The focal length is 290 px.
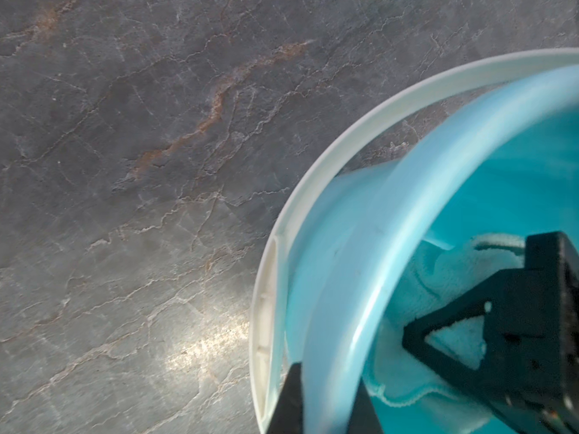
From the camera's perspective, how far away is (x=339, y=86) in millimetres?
256

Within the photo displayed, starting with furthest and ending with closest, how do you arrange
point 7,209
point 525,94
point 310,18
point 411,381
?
point 310,18 → point 7,209 → point 411,381 → point 525,94

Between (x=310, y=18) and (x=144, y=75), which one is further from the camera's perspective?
(x=310, y=18)

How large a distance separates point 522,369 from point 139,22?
0.960 feet

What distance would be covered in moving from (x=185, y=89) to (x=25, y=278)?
0.539 ft

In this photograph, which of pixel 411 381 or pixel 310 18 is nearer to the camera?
pixel 411 381

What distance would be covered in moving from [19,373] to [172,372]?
0.096 m

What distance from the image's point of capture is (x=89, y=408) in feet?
0.742

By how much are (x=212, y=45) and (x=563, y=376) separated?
271mm

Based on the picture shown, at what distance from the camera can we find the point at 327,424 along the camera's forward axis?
0.062 m

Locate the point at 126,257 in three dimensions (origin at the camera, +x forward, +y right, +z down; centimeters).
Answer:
(22.6, -11.9, 2.8)

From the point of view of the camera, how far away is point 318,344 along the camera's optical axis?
6.9cm

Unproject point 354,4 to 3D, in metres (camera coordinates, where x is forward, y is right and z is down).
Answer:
(0.255, 0.059, -0.179)

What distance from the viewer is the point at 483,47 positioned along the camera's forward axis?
0.292 meters

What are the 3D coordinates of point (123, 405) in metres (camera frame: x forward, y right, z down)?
(0.231, -0.124, 0.134)

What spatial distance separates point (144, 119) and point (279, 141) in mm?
101

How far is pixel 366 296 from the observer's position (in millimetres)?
62

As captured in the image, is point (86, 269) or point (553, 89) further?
point (86, 269)

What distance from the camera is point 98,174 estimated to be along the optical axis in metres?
0.218

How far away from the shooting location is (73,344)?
0.726 ft

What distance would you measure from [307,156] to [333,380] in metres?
0.208

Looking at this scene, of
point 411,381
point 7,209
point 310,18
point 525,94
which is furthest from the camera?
point 310,18

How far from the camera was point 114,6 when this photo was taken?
0.214 meters
